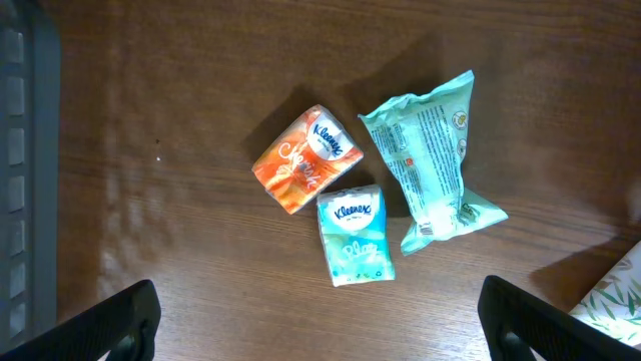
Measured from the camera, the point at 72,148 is twenty-nine centimetres away.
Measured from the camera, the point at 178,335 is thirty-two centimetres away.
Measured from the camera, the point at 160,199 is twenty-nine centimetres away.
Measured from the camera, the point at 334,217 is twenty-five centimetres away.
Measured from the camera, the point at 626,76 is twenty-five centimetres away.
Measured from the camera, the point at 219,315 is thirty-one centimetres away.
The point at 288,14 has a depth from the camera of twenty-six centimetres.
